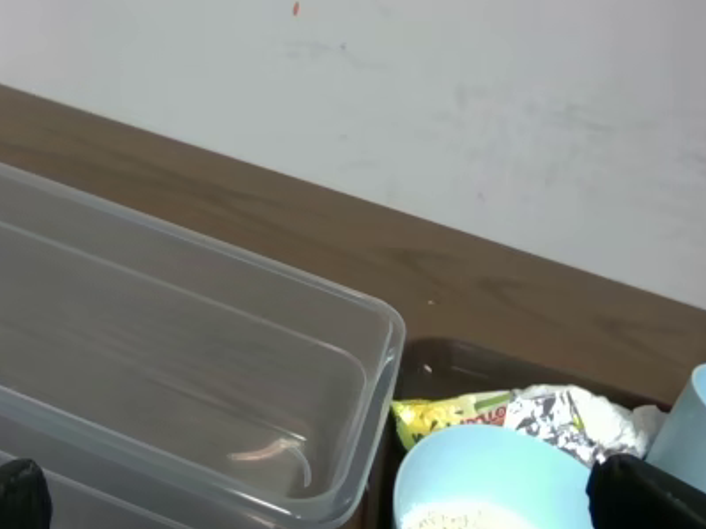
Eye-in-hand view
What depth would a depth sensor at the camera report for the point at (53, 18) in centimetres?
59 cm.
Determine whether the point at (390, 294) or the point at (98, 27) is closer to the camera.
The point at (390, 294).
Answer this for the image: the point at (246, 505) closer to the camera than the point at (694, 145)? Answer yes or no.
Yes.
